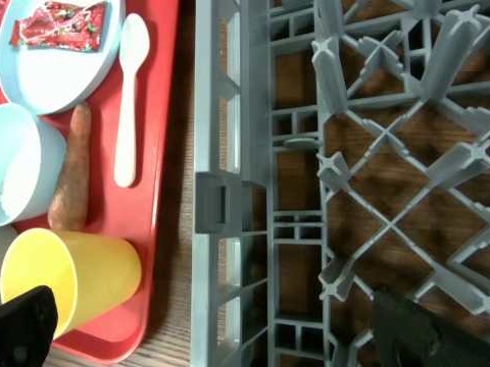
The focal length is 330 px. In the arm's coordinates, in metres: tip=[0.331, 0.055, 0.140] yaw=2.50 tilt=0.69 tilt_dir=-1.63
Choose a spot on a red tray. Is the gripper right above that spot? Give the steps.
Red tray: pixel (106, 339)
Going straight down, the gripper lands at: (300, 259)
Gap right in the image ≈ -0.172 m
Gap up in the image ≈ -0.080 m
Image right, in the arm's axes = (cos(yaw), sin(yaw)) = (cos(2.50), sin(2.50)) = (-0.801, 0.598)
Image up, in the arm's axes = (-sin(yaw), cos(yaw)) = (-0.598, -0.801)
Move = gap right · image right + gap up · image up = -0.172 · (-0.801, 0.598) + (-0.080) · (-0.598, -0.801) = (0.186, -0.039) m
New position = tip + move = (0.331, 0.055) + (0.186, -0.039) = (0.517, 0.016) m
Distance to move = √(0.186² + (-0.039)²) = 0.190 m
Lined up (within 0.02 m)? 0.190 ≥ 0.02, so no
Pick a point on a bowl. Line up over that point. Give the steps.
Bowl: pixel (17, 147)
Going straight down, the gripper lands at: (300, 259)
Gap right in the image ≈ -0.294 m
Gap up in the image ≈ 0.104 m
Image right, in the arm's axes = (cos(yaw), sin(yaw)) = (cos(2.50), sin(2.50)) = (-0.801, 0.598)
Image up, in the arm's axes = (-sin(yaw), cos(yaw)) = (-0.598, -0.801)
Move = gap right · image right + gap up · image up = -0.294 · (-0.801, 0.598) + 0.104 · (-0.598, -0.801) = (0.173, -0.259) m
New position = tip + move = (0.331, 0.055) + (0.173, -0.259) = (0.504, -0.204) m
Distance to move = √(0.173² + (-0.259)²) = 0.311 m
Lined up to begin with (within 0.02 m)? 0.311 ≥ 0.02, so no
